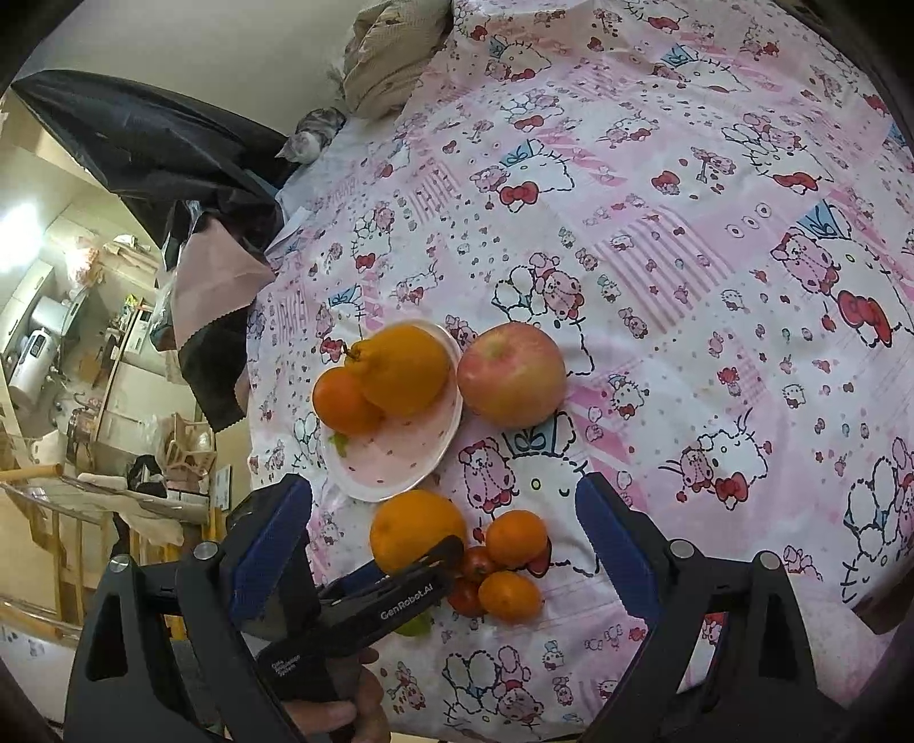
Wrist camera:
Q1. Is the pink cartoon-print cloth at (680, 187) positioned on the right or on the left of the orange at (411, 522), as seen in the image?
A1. right

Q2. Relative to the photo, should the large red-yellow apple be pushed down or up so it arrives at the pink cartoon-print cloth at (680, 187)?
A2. up

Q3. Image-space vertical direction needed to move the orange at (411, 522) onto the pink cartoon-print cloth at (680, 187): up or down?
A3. up

